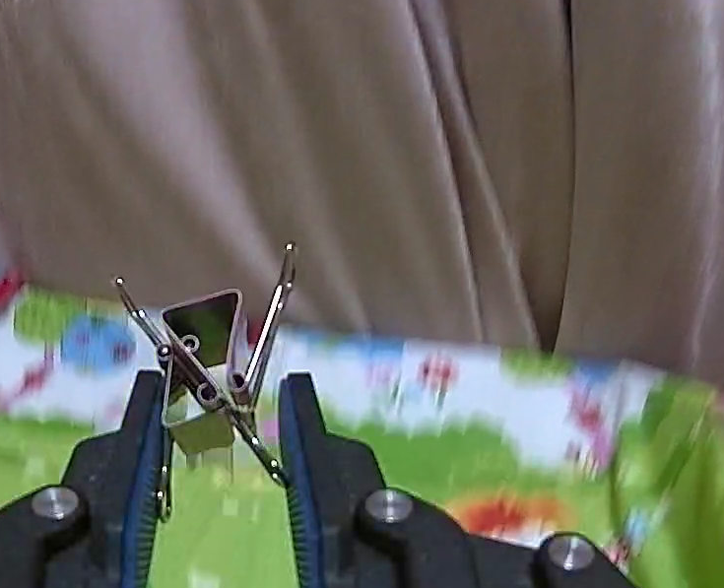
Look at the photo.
### Relative to pixel [446, 175], how far back does pixel [14, 277] sit? A rough figure will do.
128 mm

### farther from camera: pixel [5, 533] or pixel [437, 317]?
pixel [437, 317]

### how far away is pixel [625, 365] from pixel [14, 277]
A rough figure will do.
751 mm

### Q: distance between pixel [446, 175] and pixel [463, 69]? A rough figure will do.
103 mm

### camera-to-pixel [625, 365] minus camera-to-pixel [612, 81]? A rough figure will do.
115 mm

### Give the 3D distance separating pixel [5, 533] and pixel [437, 317]. A rough figure will do.
599 mm

### Give the depth of pixel [463, 69] relative to the camera. A rough figure will do.
547 mm

